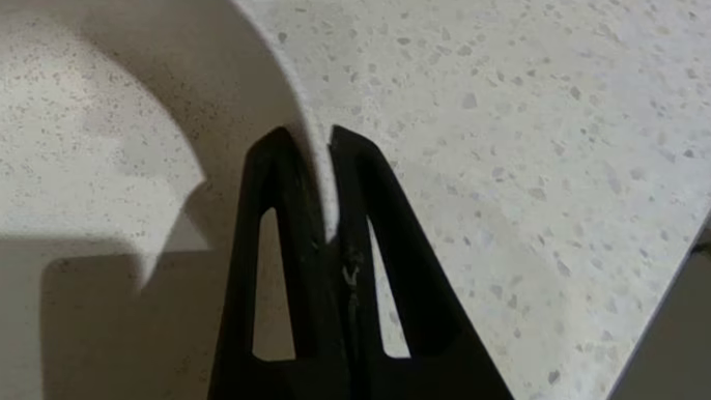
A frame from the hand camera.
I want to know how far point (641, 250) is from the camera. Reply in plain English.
The depth of point (641, 250) is 201mm.
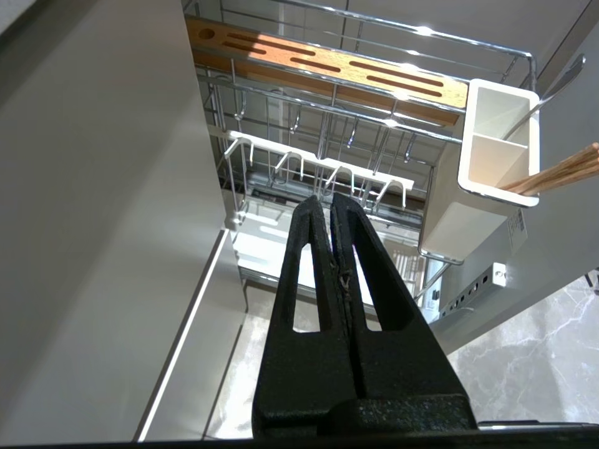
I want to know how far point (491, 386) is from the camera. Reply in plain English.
The depth of point (491, 386) is 823mm.
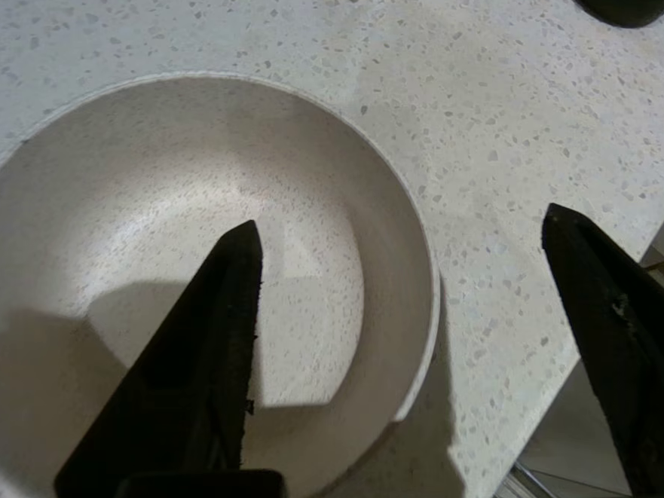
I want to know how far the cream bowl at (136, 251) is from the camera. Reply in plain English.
The depth of the cream bowl at (136, 251) is 173mm.
